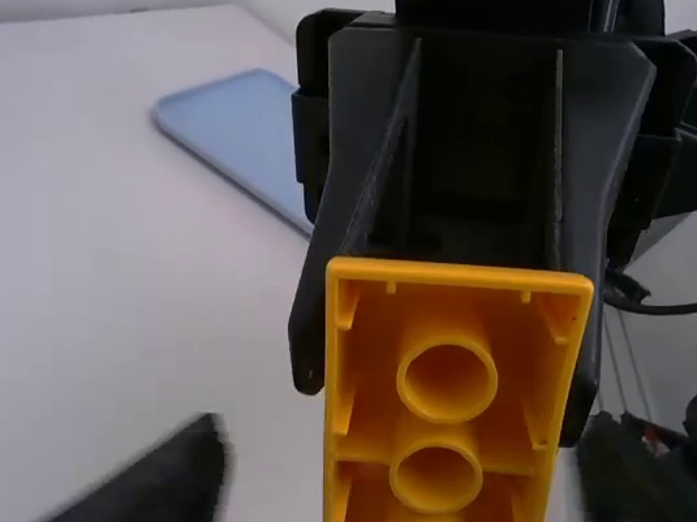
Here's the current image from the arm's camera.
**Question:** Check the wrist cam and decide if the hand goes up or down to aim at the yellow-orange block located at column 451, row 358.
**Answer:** up

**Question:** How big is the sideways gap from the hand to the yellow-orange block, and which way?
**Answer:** right 0.3 in

